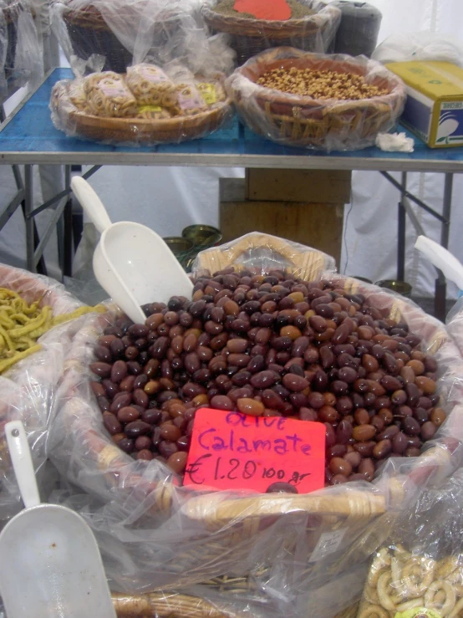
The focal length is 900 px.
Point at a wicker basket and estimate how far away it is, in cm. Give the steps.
Pixel: (135, 124)
Edge pixels: (55, 119), (219, 127)
Size in the image = sqrt((219 - 55)^2 + (127 - 119)^2) = 164 px
Physical size: about 33.6 cm
Depth = focal length * physical size / size in the image = 900 * 33.6 / 164 = 184.4 cm
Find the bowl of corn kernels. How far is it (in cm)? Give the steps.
Pixel: (316, 98)
Edge pixels: (227, 88), (403, 106)
Size in the image = sqrt((403 - 227)^2 + (106 - 88)^2) = 177 px
Physical size: about 36.3 cm
Depth = focal length * physical size / size in the image = 900 * 36.3 / 177 = 184.6 cm
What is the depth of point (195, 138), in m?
1.907
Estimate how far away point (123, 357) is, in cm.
144.8
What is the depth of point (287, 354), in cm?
139.7
